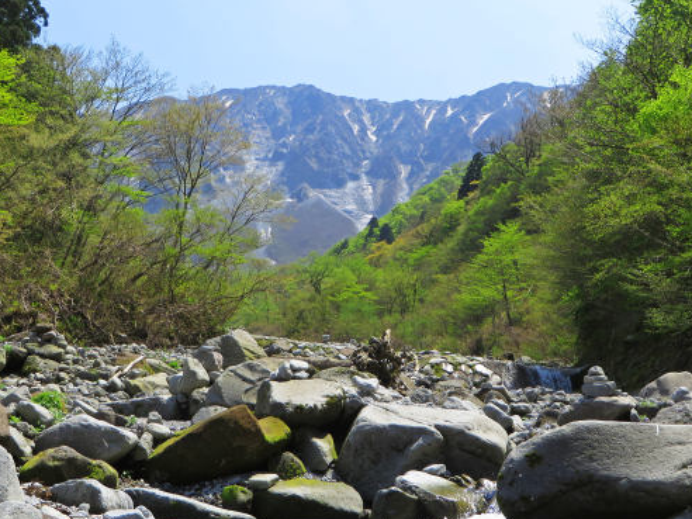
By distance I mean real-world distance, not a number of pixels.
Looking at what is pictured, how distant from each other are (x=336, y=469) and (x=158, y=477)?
75.7 inches

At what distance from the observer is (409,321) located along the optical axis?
147 ft

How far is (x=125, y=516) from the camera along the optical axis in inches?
203

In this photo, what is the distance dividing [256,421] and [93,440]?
1668 millimetres

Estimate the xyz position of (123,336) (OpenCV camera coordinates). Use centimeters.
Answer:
(-565, 197, 1834)

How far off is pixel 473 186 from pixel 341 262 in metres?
16.6

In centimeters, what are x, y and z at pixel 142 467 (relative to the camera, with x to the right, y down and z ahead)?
(-213, 219, 756)

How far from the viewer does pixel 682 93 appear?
17342mm

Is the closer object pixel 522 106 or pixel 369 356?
pixel 369 356

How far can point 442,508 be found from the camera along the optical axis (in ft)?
21.8

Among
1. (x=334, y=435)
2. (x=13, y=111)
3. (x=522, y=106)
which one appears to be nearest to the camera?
(x=334, y=435)

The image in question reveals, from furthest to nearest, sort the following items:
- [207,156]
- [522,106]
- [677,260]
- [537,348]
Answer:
[522,106] → [537,348] → [207,156] → [677,260]

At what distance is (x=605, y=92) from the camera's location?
25.1 m

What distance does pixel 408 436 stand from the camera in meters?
7.82

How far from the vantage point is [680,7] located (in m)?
24.2

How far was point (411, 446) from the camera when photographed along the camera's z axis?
7.74 m

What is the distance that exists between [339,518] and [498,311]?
1323 inches

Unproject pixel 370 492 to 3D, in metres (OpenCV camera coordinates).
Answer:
(0.26, 2.50, 7.59)

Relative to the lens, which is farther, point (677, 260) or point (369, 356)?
point (677, 260)

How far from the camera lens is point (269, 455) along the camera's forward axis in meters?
7.95

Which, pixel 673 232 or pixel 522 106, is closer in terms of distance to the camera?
pixel 673 232

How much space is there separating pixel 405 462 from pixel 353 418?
1.36m

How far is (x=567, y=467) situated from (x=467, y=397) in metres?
6.37
